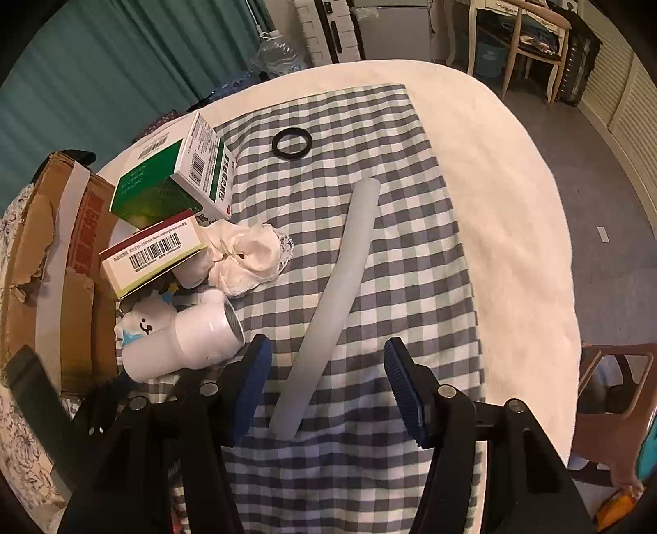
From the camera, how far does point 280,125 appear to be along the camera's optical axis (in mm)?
211

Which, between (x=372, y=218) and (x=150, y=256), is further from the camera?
(x=372, y=218)

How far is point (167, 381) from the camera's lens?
16.7 centimetres

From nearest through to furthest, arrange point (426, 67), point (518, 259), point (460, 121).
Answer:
point (518, 259), point (460, 121), point (426, 67)

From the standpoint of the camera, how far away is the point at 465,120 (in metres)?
0.178

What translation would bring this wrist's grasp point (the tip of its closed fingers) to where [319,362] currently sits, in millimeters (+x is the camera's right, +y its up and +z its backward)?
(-6, -17, -22)

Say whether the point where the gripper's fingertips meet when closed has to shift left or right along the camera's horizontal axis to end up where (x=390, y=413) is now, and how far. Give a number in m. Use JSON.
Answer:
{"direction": "right", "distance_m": 0.036}

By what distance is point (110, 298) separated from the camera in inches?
8.21

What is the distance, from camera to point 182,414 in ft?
0.187

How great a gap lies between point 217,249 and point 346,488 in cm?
19.1

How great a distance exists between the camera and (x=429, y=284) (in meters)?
0.151

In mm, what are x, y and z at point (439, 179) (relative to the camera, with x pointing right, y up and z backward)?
(82, 71, -165)

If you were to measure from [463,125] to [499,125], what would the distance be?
0.045 metres

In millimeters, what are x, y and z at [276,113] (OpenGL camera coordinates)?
(-52, 163, -214)

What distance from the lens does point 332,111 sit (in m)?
0.206

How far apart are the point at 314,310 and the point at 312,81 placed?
0.276m

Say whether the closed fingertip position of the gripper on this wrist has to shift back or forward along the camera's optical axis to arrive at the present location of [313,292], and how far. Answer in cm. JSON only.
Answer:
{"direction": "forward", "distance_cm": 3.7}

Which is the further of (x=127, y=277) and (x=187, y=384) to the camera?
(x=187, y=384)

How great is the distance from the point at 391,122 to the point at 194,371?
0.256 m

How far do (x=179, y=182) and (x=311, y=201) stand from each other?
10.0 cm

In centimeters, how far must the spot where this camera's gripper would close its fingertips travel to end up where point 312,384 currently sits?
3.9

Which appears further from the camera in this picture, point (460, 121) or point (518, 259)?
point (460, 121)

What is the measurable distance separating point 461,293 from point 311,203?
0.124 m

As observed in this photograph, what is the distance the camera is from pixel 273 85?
0.266 metres

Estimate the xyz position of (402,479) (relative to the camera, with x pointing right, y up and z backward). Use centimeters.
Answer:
(4.7, -12.9, -11.6)

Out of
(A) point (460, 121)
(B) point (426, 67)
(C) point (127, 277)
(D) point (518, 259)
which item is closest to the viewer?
(C) point (127, 277)

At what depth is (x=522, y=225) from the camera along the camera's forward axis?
0.143 meters
